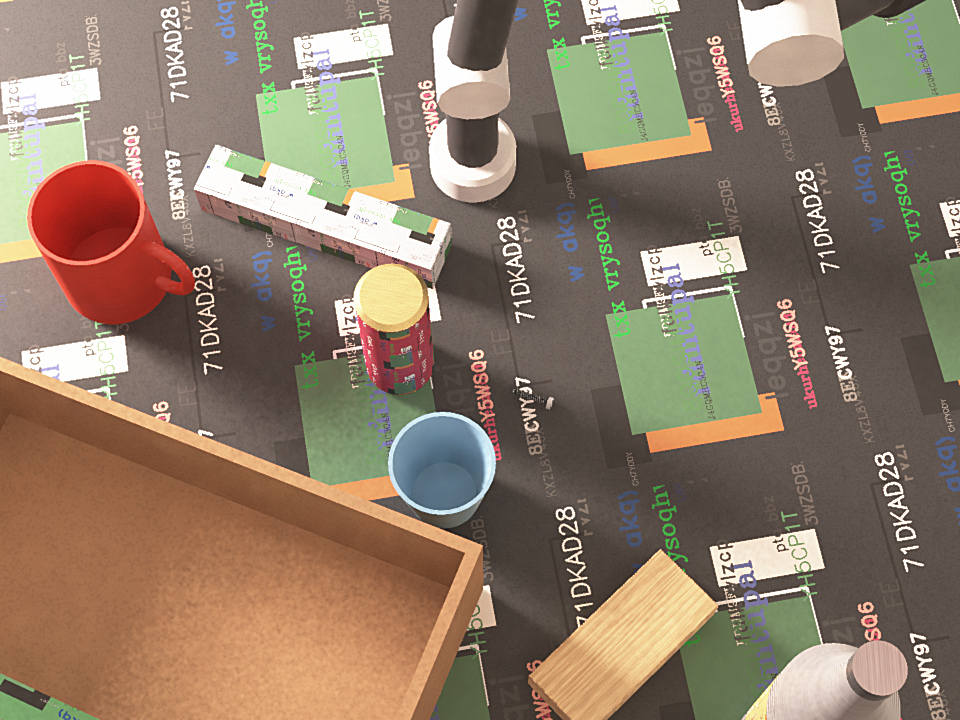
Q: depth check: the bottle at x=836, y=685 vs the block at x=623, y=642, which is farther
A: The block
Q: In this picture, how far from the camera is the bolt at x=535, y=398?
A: 1.26 m
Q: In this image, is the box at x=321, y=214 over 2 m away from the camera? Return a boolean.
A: False
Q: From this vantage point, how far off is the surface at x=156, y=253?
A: 1.21 m
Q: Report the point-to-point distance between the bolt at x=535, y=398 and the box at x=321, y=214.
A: 0.22 m
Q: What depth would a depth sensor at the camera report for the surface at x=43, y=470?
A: 1.25 m
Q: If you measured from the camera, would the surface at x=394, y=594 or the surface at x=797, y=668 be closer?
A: The surface at x=797, y=668
